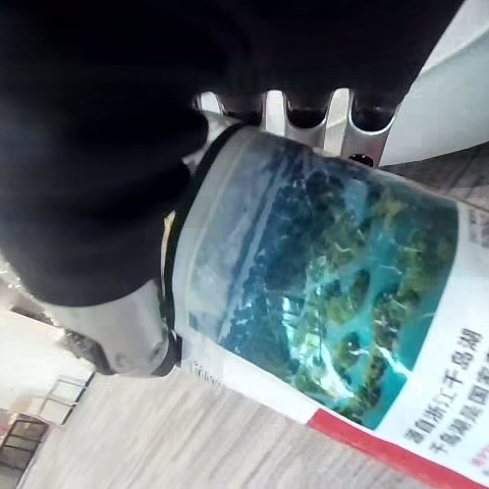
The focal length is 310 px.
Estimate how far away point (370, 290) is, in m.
0.07
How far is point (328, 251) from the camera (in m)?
0.07
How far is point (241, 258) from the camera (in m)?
0.08
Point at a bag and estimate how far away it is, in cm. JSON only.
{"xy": [416, 326], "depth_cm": 6.8}
